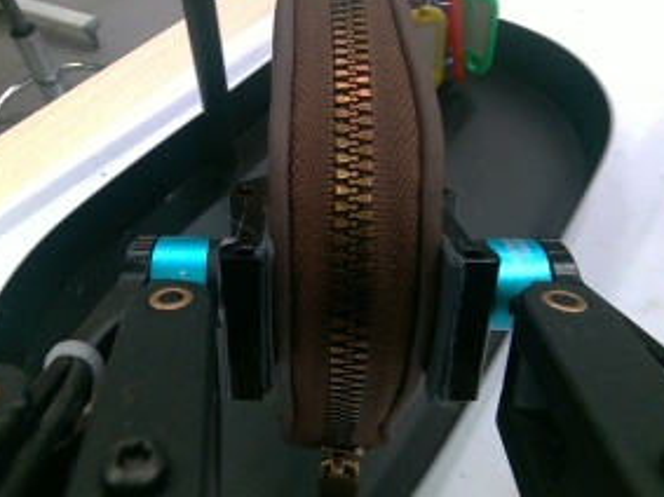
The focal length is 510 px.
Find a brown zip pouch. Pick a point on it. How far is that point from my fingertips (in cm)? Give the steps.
Where the fingertips would meet: at (336, 249), depth ≈ 11.4 cm
Brown zip pouch: at (357, 153), depth ≈ 8.2 cm
Forward = object depth - fingertip depth = 8.2 - 11.4 = -3.2 cm
Right of the fingertips ≈ 0.1 cm
Down from the fingertips ≈ -1.7 cm
Distance = sqrt(forward^2 + right^2 + down^2) = sqrt((-3.2)^2 + 0.1^2 + (-1.7)^2) = 3.6 cm
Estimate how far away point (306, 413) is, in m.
0.094
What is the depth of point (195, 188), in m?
0.237
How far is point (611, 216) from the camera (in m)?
0.219
